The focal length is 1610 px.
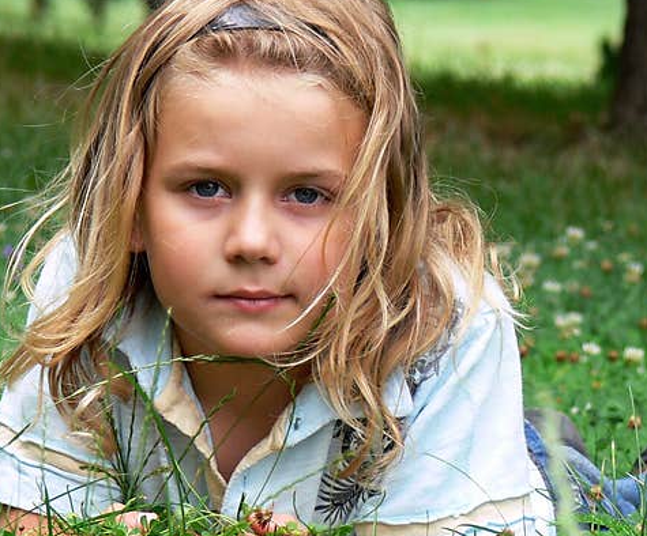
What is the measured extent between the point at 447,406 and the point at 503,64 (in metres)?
15.0

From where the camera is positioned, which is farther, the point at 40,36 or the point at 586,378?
the point at 40,36

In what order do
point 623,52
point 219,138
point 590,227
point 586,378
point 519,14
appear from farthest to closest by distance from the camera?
point 519,14 > point 623,52 > point 590,227 > point 586,378 > point 219,138

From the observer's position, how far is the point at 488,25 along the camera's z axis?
145 feet

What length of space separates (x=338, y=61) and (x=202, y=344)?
621 mm

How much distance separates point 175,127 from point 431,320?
0.66 m

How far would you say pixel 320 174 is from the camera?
296 cm

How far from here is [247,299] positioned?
2.93 m

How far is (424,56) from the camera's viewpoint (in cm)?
1893

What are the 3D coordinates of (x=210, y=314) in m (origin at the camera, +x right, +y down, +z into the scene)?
(-0.21, 0.09, 2.94)

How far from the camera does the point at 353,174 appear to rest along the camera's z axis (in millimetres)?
2995

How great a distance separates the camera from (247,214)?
114 inches

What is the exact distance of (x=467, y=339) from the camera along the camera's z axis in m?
3.27

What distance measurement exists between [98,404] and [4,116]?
521cm

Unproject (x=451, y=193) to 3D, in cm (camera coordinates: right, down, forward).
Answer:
(46, -27, 581)

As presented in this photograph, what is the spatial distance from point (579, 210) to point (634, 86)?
90.0 inches

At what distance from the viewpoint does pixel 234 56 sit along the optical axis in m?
3.02

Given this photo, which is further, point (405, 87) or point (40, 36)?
point (40, 36)

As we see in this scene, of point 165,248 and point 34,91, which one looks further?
point 34,91

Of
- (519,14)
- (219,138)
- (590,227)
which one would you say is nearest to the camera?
(219,138)

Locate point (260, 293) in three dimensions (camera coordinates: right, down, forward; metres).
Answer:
(-0.11, 0.05, 2.93)

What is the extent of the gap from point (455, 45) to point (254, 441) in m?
26.8

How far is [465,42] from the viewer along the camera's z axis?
110 feet
